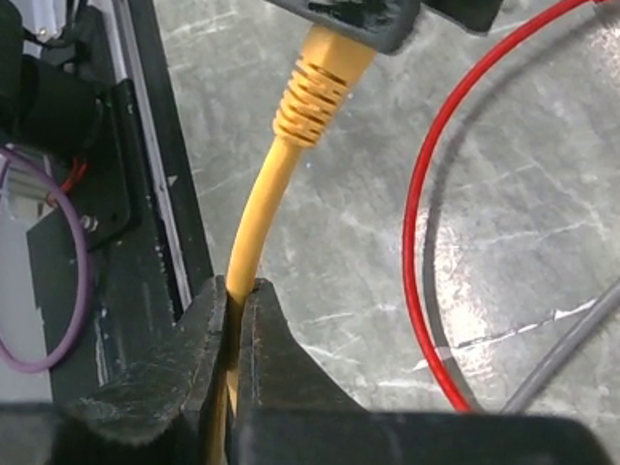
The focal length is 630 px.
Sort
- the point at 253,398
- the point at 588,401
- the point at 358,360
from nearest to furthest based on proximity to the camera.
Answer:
1. the point at 253,398
2. the point at 588,401
3. the point at 358,360

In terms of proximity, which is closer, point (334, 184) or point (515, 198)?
point (515, 198)

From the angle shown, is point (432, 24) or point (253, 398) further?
point (432, 24)

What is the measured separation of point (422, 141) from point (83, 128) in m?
0.24

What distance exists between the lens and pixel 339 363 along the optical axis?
0.32 metres

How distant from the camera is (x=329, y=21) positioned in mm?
101

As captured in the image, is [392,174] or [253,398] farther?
[392,174]

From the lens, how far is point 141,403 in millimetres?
76

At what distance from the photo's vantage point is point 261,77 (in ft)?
1.27

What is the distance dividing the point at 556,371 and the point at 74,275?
1.035ft

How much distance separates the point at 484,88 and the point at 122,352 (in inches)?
10.56

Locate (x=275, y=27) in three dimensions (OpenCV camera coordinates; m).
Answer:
(-0.022, -0.128, 0.389)

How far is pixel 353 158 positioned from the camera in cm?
34.1

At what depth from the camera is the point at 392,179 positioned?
32.6cm

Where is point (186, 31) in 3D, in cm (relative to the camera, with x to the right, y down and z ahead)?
(-8.7, -14.2, 43.3)

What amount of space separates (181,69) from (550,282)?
10.96 inches

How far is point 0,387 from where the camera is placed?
17.92 inches

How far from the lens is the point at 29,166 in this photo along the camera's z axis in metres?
0.47

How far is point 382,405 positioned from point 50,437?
28.6 centimetres

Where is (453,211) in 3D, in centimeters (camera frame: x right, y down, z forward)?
(6.8, -1.0, 30.6)

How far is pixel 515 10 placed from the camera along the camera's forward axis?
0.31 meters

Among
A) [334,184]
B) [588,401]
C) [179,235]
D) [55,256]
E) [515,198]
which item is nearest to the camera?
[588,401]

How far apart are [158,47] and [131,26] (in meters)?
0.04
